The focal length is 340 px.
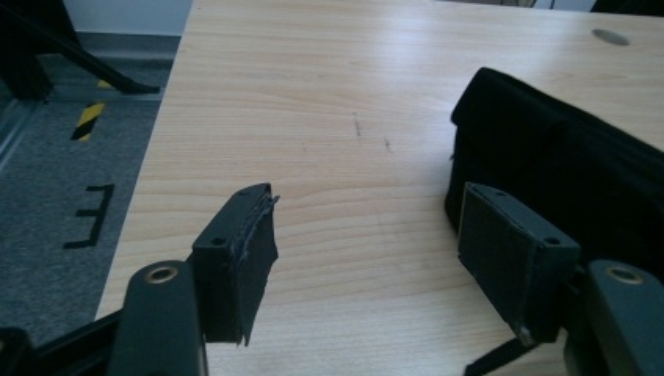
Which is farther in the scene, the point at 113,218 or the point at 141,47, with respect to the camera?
the point at 141,47

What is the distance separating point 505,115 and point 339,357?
142 millimetres

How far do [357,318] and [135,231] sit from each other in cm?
12.8

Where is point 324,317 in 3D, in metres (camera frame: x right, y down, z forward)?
(-0.004, 0.063, 0.167)

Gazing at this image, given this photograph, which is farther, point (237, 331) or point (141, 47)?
point (141, 47)

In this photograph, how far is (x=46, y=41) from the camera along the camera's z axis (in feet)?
3.309

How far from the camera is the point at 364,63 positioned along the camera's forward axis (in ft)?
1.091

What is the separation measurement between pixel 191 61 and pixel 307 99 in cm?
11.1

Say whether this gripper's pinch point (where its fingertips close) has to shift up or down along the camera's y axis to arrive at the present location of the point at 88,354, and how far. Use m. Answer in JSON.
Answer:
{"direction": "down", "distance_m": 0.023}

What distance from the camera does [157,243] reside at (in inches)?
7.16

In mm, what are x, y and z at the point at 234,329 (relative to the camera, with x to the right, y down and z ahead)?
(-21, 30, 73)

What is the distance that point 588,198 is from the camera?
0.426 ft

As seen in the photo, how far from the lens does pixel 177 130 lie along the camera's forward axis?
0.239m

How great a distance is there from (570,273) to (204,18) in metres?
0.392

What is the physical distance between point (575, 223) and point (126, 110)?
1274 mm

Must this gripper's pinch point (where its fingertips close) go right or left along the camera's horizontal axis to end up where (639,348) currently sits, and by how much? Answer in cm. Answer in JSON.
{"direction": "right", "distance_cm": 3.4}

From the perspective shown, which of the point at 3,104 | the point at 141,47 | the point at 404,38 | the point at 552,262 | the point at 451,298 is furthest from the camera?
the point at 141,47

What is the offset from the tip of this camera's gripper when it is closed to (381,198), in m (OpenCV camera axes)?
(0.022, -0.001, 0.108)

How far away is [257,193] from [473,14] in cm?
48.1

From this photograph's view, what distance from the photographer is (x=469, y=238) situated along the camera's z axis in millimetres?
93

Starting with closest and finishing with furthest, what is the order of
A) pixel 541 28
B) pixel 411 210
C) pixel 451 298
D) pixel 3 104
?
pixel 451 298 < pixel 411 210 < pixel 541 28 < pixel 3 104

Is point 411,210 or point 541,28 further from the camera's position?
point 541,28

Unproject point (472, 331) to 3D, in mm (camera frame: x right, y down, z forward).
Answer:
(71, 72, 171)

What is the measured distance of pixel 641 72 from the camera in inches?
15.71

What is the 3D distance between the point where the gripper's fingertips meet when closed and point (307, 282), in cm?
7.9

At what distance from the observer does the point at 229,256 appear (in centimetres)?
6.9

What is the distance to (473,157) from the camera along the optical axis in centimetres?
18.8
